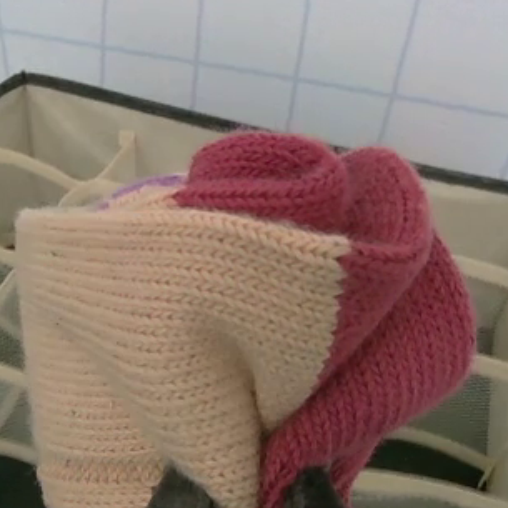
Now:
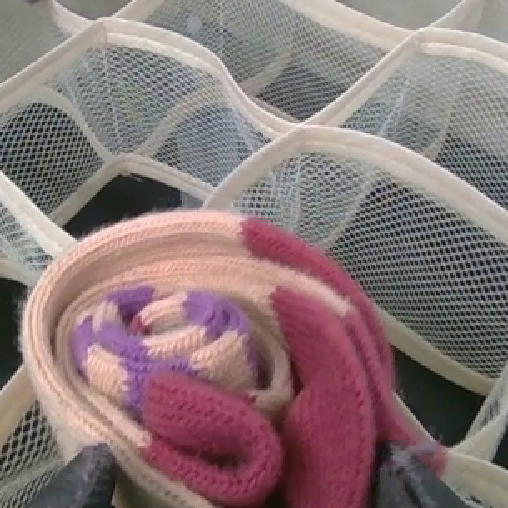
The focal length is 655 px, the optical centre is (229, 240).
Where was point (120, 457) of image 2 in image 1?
moved
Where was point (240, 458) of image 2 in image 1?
moved
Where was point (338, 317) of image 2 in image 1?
moved
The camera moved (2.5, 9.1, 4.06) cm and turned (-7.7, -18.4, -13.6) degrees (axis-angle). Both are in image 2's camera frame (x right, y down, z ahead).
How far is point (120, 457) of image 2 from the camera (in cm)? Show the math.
Match in image 1: it moved, so can't triangulate
Estimated depth ~ 9.4 cm
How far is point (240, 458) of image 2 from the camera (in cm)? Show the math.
Match in image 1: it moved, so can't triangulate
Estimated depth ~ 9.4 cm
